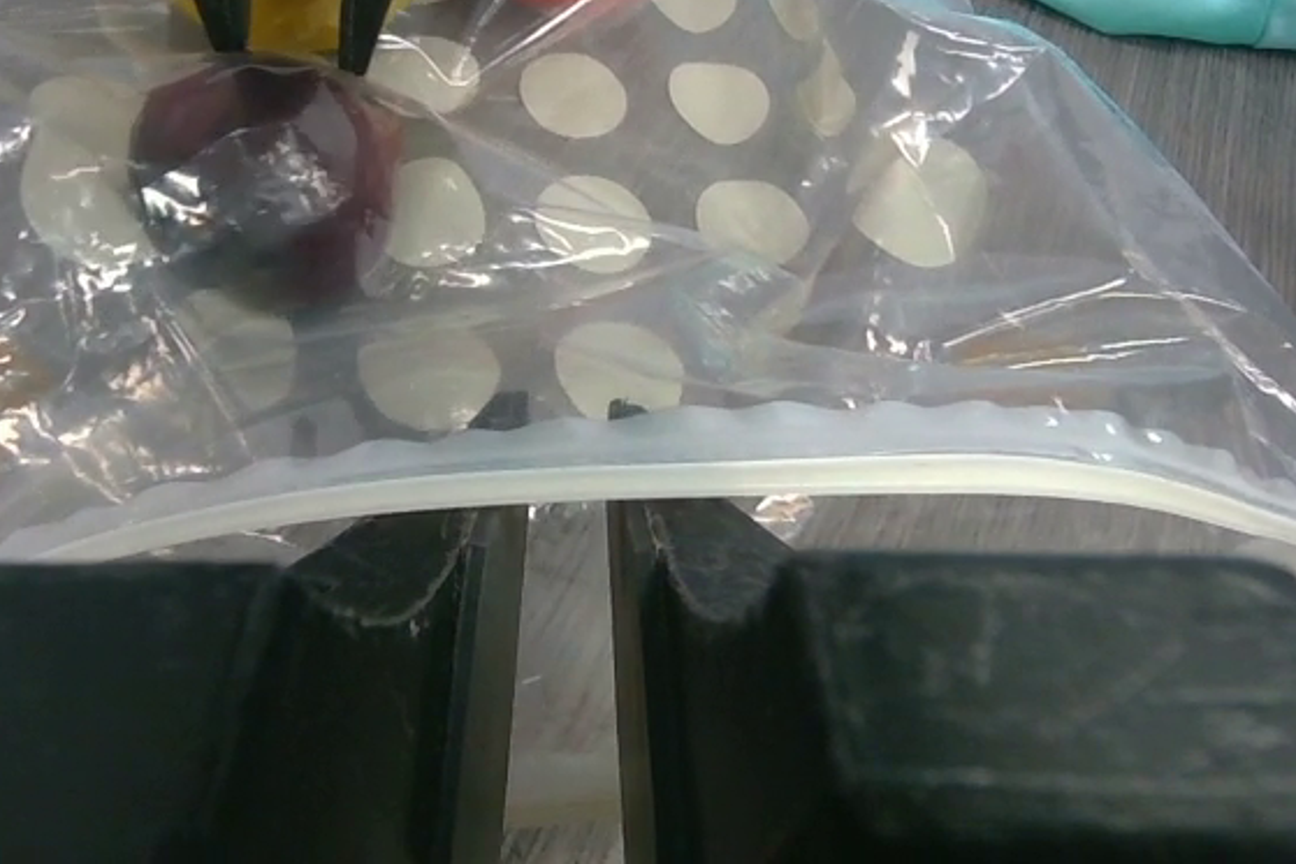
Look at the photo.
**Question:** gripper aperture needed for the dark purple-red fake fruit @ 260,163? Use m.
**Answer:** 0.056 m

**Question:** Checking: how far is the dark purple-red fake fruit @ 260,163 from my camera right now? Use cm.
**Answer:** 18.5 cm or so.

